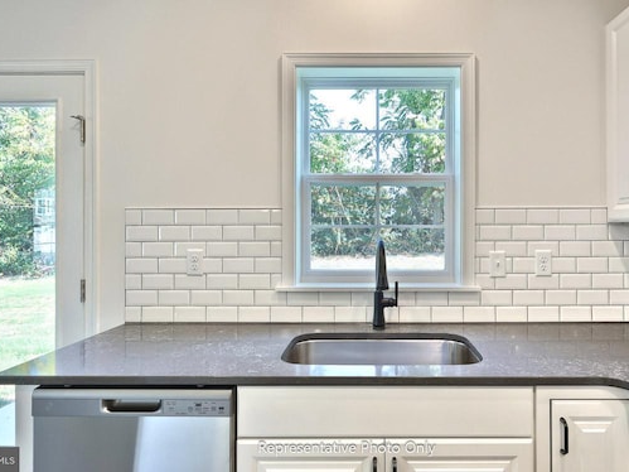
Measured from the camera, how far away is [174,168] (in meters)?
2.08

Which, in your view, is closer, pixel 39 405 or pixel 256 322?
pixel 39 405

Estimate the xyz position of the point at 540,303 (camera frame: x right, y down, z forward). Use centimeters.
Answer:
(100, 30, 196)

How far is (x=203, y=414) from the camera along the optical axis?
1.32 metres

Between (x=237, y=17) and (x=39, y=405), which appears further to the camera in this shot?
(x=237, y=17)

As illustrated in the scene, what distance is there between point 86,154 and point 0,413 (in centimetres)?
119

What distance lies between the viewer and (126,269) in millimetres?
2092

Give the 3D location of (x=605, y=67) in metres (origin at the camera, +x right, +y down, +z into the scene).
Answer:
(1.28, -0.74, 1.91)

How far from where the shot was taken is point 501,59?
1.97m

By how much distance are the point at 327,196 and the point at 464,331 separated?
86 cm

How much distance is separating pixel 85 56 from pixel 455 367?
203 cm

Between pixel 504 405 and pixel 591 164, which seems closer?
pixel 504 405

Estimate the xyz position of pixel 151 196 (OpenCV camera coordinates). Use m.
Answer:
(-0.72, -0.18, 2.09)

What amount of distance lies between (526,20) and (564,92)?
1.20 feet

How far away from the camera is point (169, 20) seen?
6.84ft

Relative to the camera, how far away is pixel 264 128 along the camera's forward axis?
2.05 m

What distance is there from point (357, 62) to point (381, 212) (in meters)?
0.68

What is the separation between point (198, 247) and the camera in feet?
6.80

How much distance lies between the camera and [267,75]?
2.05 metres

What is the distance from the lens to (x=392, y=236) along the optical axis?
2116 millimetres

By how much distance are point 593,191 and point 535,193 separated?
26cm
